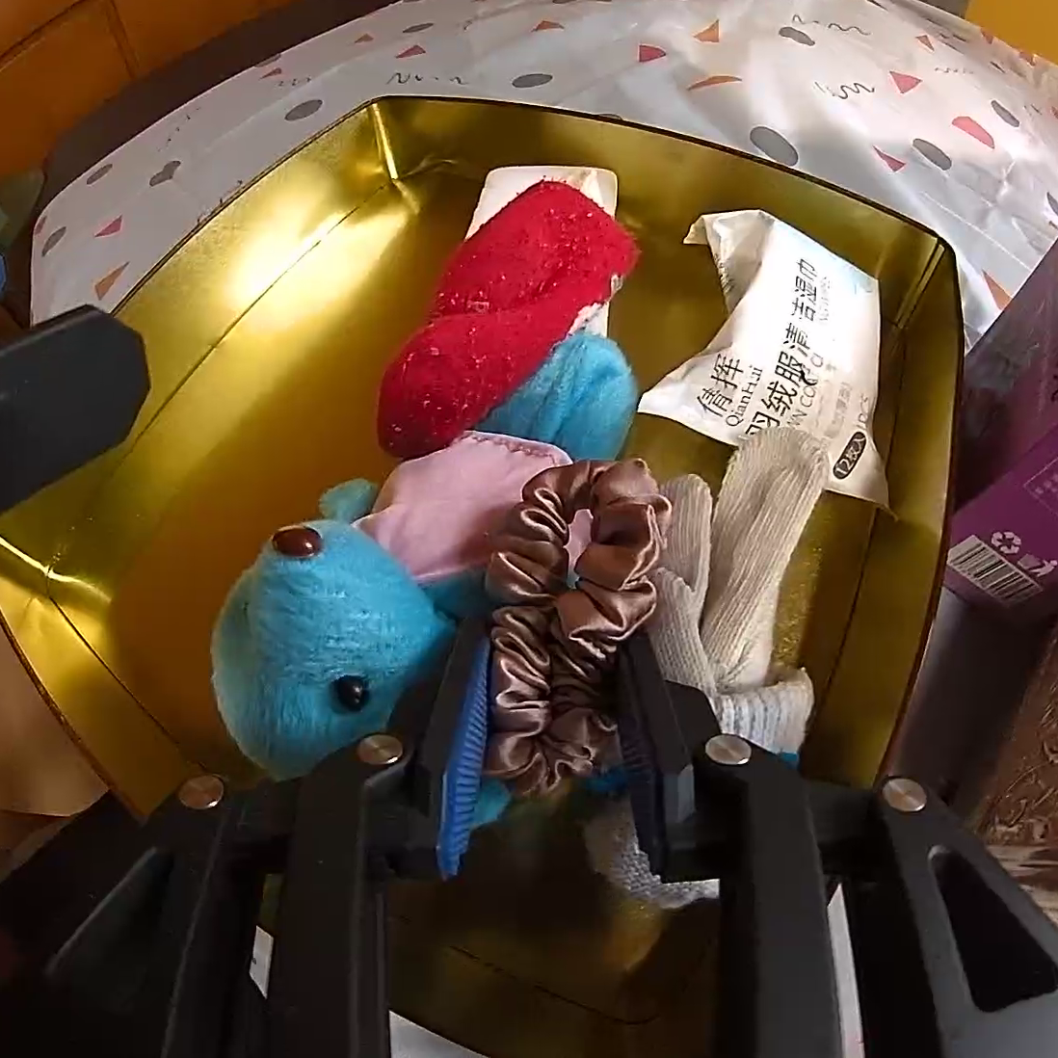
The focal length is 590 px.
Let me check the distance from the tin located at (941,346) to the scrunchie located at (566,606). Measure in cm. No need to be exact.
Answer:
15 centimeters
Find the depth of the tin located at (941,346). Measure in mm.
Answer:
161 millimeters
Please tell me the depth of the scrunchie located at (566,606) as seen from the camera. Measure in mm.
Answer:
109 millimeters
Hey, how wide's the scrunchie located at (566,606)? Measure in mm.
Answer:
27 millimeters
